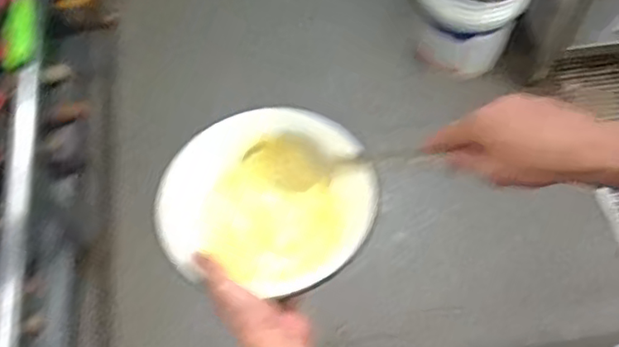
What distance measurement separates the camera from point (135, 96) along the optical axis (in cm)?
197.7

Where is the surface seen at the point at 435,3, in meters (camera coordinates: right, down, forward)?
(0.326, -0.440, 1.608)

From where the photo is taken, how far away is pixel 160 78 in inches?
79.39

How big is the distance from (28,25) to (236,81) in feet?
3.499

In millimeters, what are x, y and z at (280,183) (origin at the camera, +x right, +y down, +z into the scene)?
(-31, 10, 674)

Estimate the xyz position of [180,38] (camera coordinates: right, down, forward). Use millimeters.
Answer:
(-409, -430, 1977)

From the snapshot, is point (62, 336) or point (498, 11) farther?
point (498, 11)

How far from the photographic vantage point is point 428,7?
162.2cm

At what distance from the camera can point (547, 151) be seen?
0.488m

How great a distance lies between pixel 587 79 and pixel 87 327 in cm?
153.0

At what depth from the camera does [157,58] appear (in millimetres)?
1976

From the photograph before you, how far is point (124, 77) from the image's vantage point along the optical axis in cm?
191.9

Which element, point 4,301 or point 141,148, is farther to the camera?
point 141,148

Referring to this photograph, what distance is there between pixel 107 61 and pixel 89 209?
1.940ft

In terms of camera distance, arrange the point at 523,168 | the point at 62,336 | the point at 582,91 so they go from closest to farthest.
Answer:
the point at 523,168, the point at 62,336, the point at 582,91

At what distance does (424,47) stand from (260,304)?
4.440ft

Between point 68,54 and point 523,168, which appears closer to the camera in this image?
point 523,168

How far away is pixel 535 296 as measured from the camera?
146.2 centimetres

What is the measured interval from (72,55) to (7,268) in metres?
1.060

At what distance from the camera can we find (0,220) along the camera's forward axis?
860 millimetres

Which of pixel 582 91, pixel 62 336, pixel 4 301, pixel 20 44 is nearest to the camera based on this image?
pixel 4 301

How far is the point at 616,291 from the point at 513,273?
23.3cm

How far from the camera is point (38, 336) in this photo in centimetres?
129.7
